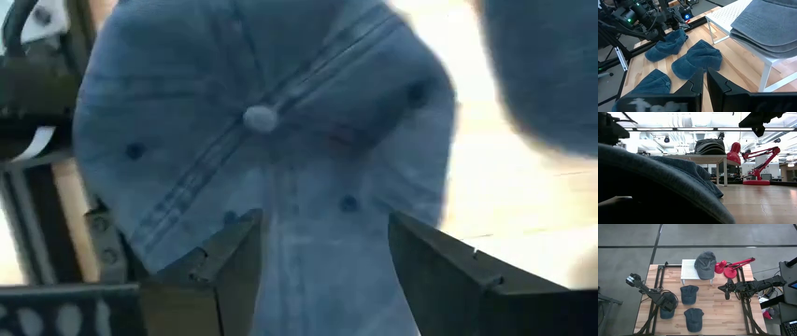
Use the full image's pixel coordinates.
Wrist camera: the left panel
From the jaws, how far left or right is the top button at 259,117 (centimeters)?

left by 3.1 centimeters

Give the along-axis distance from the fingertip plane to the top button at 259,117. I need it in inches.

2.1 inches

